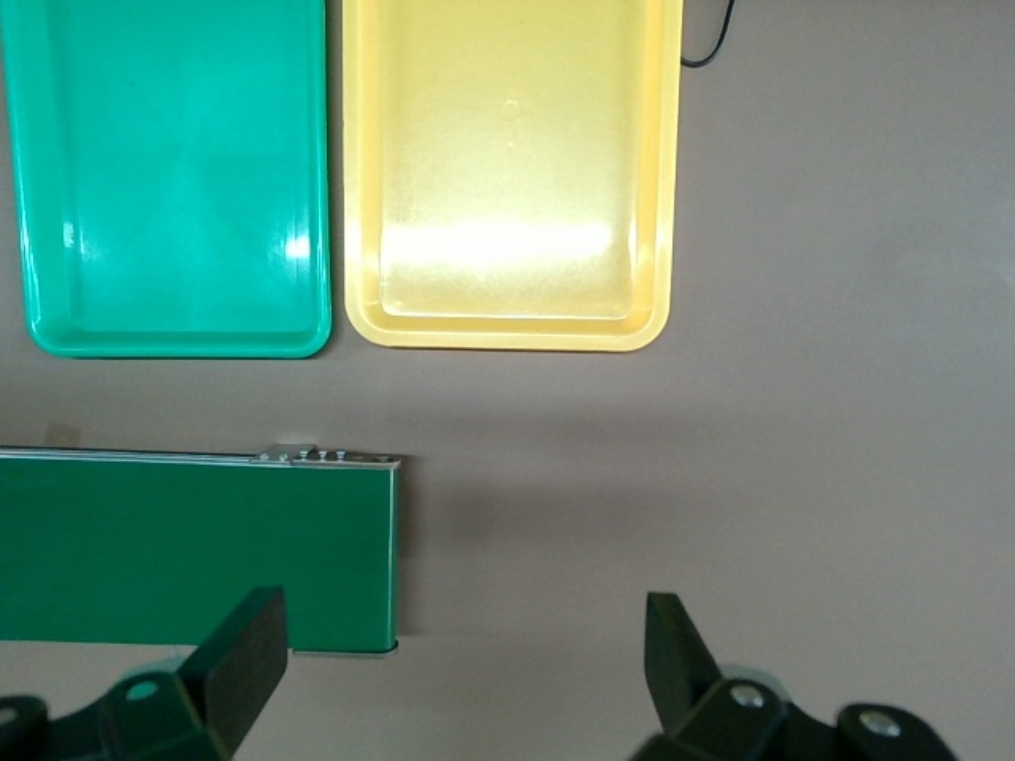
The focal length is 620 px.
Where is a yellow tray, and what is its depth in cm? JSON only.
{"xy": [513, 122], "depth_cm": 50.8}
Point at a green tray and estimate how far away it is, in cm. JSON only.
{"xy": [167, 118], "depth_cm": 50.8}
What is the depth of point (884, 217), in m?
0.52
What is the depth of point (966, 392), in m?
0.53
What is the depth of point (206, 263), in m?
0.52
